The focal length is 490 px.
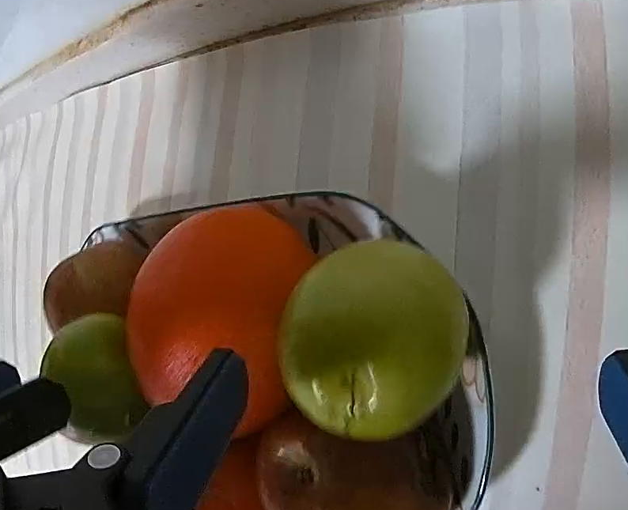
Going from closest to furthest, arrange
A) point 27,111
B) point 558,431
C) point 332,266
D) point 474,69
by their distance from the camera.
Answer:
point 332,266 → point 558,431 → point 474,69 → point 27,111

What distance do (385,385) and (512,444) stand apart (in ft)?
0.280

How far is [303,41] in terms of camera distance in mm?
224

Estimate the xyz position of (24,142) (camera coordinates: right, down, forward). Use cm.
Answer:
(-29.9, -10.3, 42.4)

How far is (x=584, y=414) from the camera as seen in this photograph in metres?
0.149

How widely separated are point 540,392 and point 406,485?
0.063 metres

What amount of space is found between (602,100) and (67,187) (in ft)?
1.201

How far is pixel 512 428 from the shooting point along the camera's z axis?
0.539ft

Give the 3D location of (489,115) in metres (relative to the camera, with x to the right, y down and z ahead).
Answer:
(0.065, -0.053, 0.172)

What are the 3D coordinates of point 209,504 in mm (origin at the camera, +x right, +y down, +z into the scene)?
(-46, 98, 174)

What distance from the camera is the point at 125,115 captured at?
0.310 meters

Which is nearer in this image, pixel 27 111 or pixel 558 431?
pixel 558 431

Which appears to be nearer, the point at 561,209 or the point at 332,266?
the point at 332,266

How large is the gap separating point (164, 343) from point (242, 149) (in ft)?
0.402

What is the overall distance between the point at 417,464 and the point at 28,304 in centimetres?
39.7

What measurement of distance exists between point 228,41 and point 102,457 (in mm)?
235

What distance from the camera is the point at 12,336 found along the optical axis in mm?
429

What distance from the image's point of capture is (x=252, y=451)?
173 mm

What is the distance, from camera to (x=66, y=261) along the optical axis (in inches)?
8.83

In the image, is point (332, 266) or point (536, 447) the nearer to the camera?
point (332, 266)

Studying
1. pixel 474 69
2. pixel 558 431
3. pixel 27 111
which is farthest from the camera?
pixel 27 111

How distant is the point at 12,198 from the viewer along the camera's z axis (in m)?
0.434

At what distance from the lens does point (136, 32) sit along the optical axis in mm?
247
